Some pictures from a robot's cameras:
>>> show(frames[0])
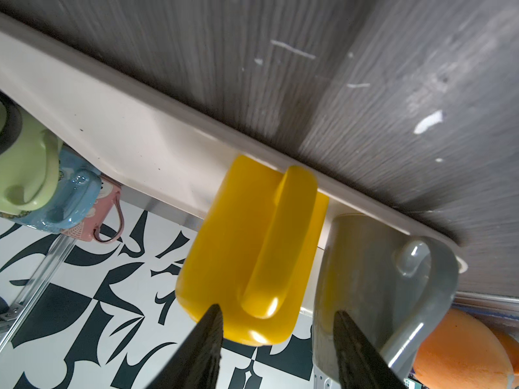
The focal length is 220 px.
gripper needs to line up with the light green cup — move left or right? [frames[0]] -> left
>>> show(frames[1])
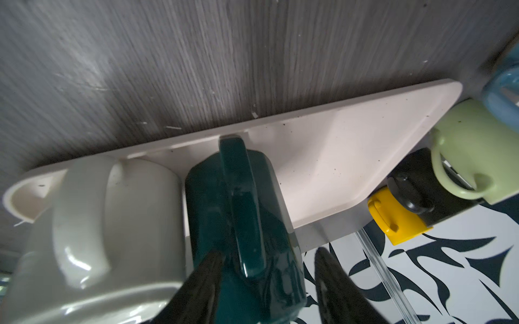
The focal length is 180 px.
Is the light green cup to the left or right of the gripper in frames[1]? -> right
